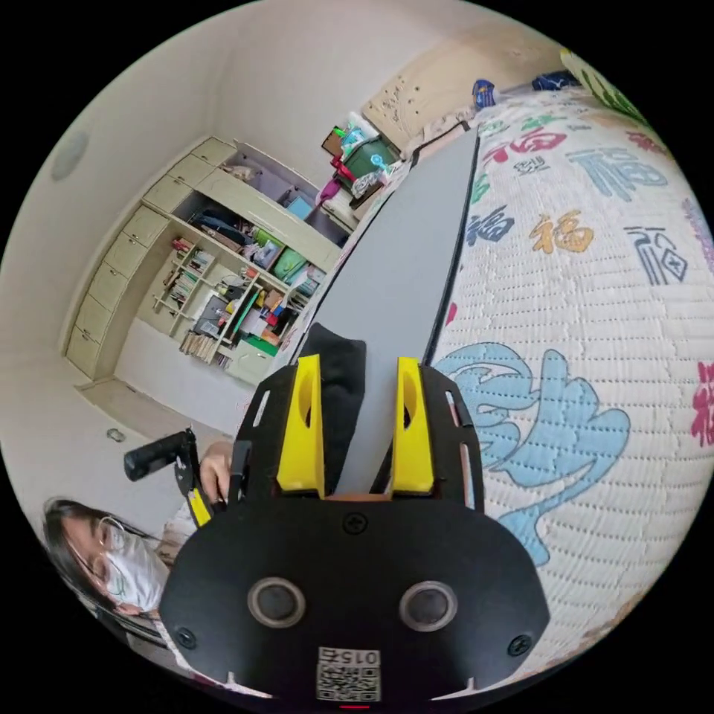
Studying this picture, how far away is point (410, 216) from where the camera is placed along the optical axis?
0.493 m

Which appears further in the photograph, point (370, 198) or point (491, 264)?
point (370, 198)

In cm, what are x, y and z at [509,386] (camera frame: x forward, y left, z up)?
(14.7, -12.8, -2.1)

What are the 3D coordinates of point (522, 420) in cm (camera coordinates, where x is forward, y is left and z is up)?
(12.7, -12.7, -4.5)

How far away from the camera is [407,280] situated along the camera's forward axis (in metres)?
0.343

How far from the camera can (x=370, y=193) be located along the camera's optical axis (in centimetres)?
170.0

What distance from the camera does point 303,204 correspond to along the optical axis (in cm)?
279.4

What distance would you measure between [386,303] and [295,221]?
3.262 m

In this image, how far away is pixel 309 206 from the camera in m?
2.841

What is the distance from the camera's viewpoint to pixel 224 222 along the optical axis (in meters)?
2.385

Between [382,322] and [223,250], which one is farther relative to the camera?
[223,250]

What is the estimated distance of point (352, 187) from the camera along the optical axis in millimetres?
1879

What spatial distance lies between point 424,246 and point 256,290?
305.0 cm

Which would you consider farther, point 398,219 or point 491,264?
point 398,219

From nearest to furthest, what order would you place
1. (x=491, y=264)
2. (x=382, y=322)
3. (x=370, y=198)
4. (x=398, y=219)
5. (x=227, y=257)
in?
(x=491, y=264) → (x=382, y=322) → (x=398, y=219) → (x=370, y=198) → (x=227, y=257)

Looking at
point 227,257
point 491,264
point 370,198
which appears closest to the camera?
point 491,264

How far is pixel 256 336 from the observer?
119.61 inches

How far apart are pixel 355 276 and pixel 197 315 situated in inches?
132.93

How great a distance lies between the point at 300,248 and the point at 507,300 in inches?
128.84

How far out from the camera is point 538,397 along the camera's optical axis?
123 mm

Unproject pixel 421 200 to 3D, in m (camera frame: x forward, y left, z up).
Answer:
(0.494, -0.190, 0.474)

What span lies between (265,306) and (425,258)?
10.350ft

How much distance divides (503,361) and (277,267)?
3281 millimetres
